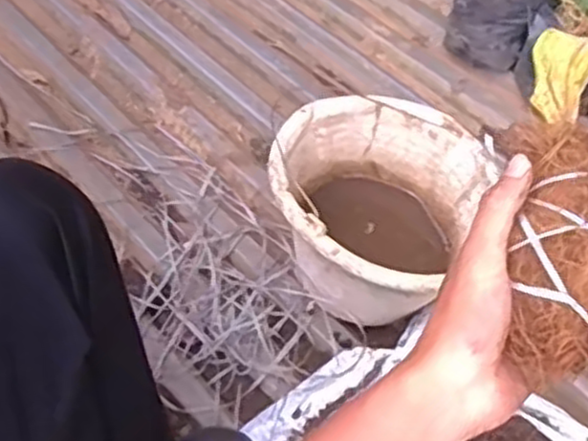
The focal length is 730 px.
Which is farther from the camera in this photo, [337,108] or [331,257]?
[337,108]

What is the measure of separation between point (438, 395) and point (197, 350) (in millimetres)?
457

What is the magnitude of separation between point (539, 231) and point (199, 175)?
60.3cm

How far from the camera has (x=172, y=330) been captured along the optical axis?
32.29 inches

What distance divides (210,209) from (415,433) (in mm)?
555

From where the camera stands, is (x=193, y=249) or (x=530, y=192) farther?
(x=193, y=249)

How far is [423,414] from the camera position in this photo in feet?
1.28

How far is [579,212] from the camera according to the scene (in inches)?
15.62

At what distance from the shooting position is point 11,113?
3.274ft

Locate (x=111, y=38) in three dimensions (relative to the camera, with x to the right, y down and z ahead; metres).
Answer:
(-0.279, -0.277, 1.081)

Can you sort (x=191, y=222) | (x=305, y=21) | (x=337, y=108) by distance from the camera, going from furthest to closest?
(x=305, y=21), (x=191, y=222), (x=337, y=108)

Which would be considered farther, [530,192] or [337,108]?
[337,108]

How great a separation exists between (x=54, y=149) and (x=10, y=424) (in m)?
0.62

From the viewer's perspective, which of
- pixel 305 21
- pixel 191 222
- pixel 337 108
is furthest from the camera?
pixel 305 21

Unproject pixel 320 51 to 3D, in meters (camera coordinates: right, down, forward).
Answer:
(0.037, -0.254, 1.097)

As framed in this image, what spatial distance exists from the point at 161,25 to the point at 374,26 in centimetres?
32.7

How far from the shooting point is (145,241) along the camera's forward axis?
90.4 centimetres

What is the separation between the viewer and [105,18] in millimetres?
1104

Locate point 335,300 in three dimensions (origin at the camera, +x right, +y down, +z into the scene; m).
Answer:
(0.041, 0.085, 0.798)

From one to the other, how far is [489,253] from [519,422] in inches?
15.72

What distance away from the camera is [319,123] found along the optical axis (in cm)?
82.9

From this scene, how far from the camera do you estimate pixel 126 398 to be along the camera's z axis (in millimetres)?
501

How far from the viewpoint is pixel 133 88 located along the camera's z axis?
3.369ft
